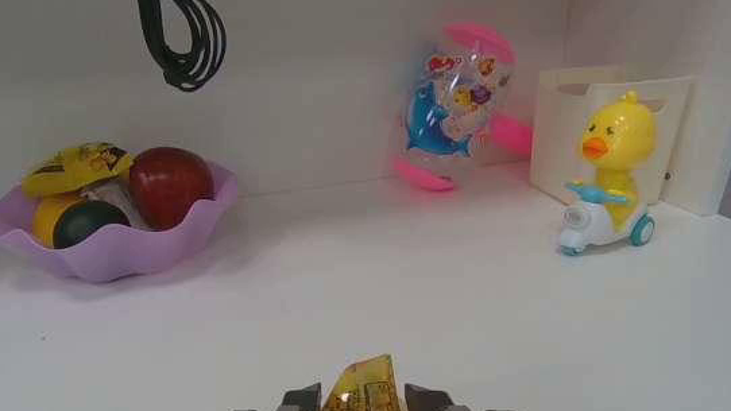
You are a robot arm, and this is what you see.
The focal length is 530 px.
the small yellow packet at x=73, y=169 range from camera ... 461mm
the small yellow packet at x=73, y=169 overall length ... 88mm
